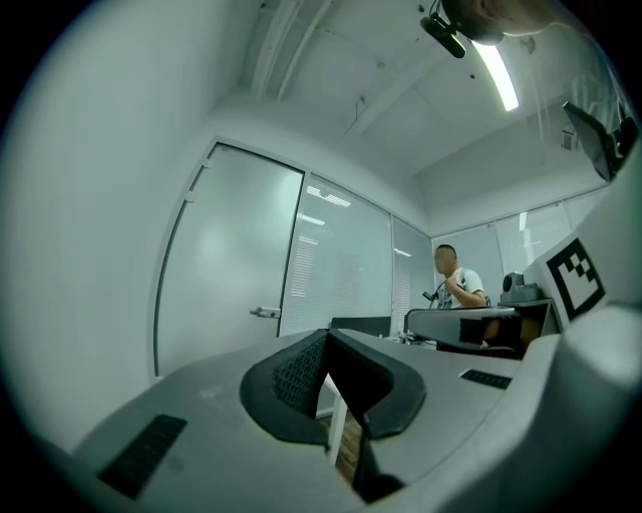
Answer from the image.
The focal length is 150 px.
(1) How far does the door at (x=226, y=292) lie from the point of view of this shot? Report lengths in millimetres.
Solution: Around 959 millimetres
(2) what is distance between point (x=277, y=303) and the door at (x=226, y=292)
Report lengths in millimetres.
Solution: Around 387 millimetres
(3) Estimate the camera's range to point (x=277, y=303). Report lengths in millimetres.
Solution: Around 1120 millimetres
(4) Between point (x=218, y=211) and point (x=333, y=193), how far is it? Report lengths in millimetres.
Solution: Around 1121 millimetres
